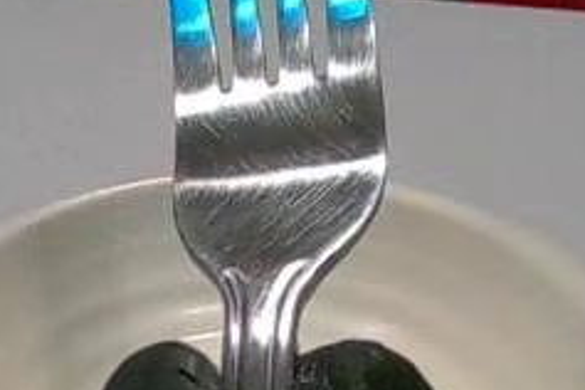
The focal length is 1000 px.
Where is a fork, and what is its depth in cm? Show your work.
Location: (280, 169)
Edge pixels: (172, 186), (385, 177)
Span in pixels = √((385 − 172)² + (186 − 177)²) = 213 px
Real span ≈ 2.5 cm
Distance from the camera = focal length × real span / span in pixels = 1000 × 2.5 / 213 = 11.7 cm
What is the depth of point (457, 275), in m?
0.263
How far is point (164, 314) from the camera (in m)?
0.275
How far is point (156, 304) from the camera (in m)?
0.275
